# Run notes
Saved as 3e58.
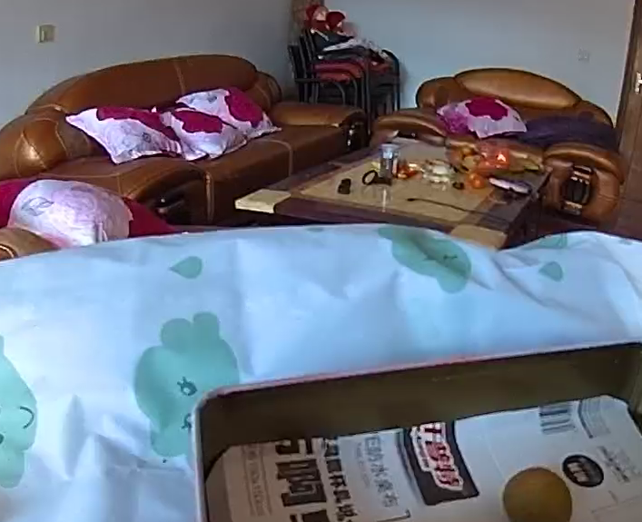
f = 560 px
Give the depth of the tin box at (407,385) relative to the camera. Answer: ~19.8 cm.
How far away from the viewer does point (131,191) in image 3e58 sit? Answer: ~189.1 cm.
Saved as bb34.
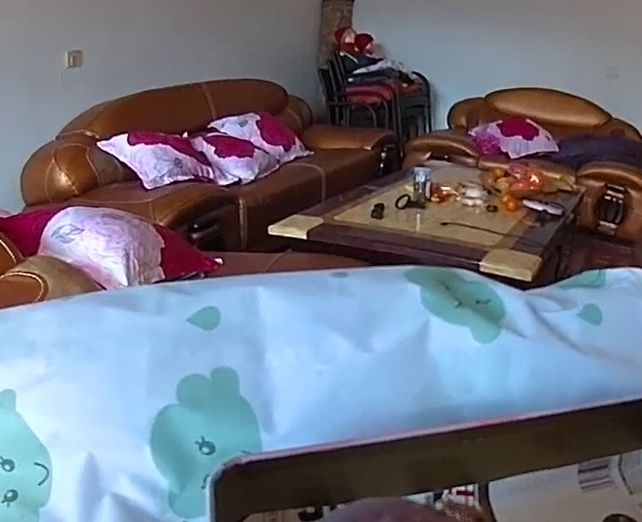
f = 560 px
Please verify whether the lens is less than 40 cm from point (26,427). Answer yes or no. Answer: Yes.
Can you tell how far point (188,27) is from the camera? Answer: ~314.2 cm.
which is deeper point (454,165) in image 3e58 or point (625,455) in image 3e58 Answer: Point (454,165) in image 3e58.
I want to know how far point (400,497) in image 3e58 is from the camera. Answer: ~18.8 cm.
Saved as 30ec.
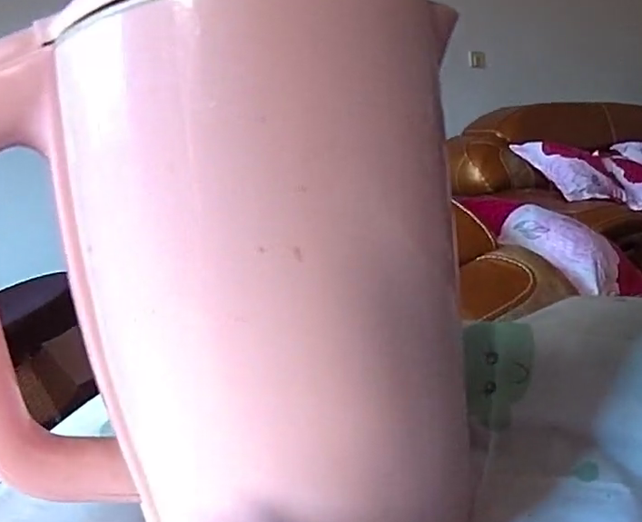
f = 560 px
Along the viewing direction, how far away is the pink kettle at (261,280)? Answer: ~13.9 cm.
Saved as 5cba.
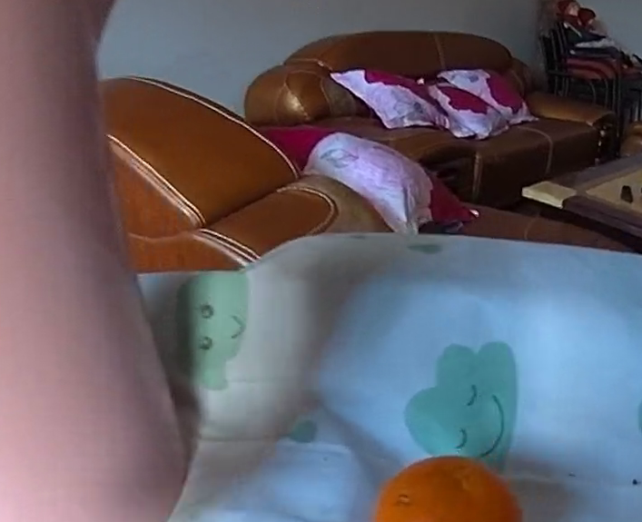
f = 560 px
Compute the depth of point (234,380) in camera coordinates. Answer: ~23.8 cm.
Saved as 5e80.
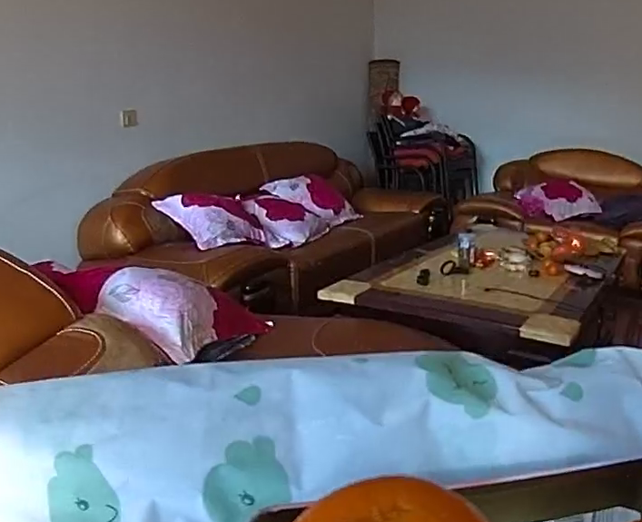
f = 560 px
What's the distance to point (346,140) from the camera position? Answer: ~440.5 cm.
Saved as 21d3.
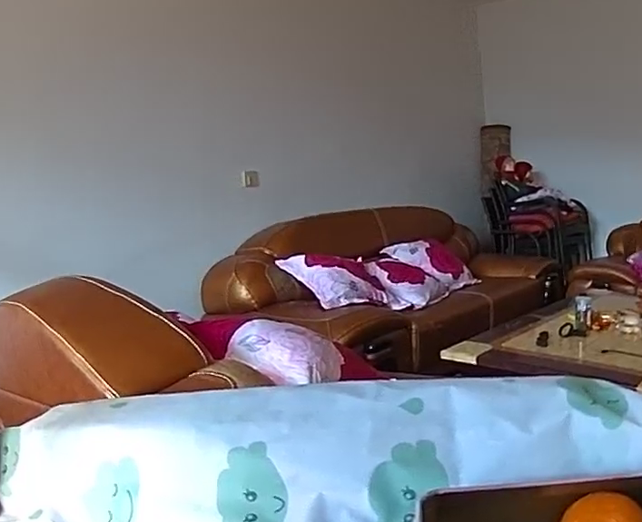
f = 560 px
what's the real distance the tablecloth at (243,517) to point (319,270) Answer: ~226.5 cm.
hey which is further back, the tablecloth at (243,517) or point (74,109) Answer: Point (74,109).
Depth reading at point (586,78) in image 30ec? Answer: ~298.4 cm.
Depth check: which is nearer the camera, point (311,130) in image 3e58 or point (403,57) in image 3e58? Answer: Point (311,130) in image 3e58.
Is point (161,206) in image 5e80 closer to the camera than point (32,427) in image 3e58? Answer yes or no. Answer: No.
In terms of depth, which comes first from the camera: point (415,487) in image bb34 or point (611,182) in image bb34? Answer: Point (415,487) in image bb34.
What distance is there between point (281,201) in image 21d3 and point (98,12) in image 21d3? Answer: ~148.0 cm.
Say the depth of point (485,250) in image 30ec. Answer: ~105.8 cm.
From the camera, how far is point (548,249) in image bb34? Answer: ~157.8 cm.
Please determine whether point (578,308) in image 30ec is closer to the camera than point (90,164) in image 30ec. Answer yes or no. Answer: No.
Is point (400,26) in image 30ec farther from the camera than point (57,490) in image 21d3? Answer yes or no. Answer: No.
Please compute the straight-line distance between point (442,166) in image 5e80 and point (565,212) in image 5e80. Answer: ~105.0 cm.
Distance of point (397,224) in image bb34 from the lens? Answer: ~167.1 cm.
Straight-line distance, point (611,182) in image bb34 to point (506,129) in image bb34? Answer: ~77.5 cm.
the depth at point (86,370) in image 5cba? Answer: ~15.5 cm.
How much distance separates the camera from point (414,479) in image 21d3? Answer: ~27.8 cm.
